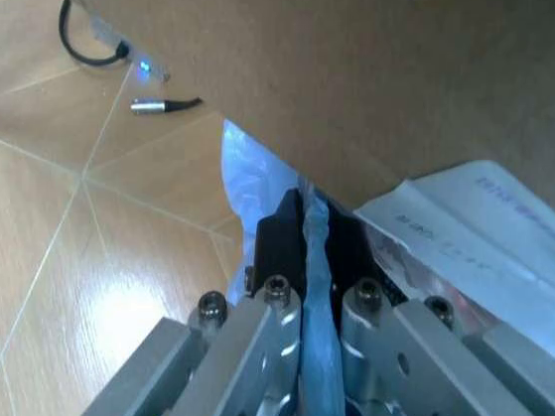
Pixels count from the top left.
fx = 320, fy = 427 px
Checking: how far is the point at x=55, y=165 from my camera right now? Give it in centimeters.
approximately 47.3 cm
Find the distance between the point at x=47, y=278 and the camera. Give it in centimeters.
approximately 43.1 cm
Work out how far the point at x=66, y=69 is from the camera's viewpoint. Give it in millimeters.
approximately 515 mm
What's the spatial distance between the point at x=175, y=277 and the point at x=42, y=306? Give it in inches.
approximately 6.6 in
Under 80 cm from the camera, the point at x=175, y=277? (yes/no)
yes
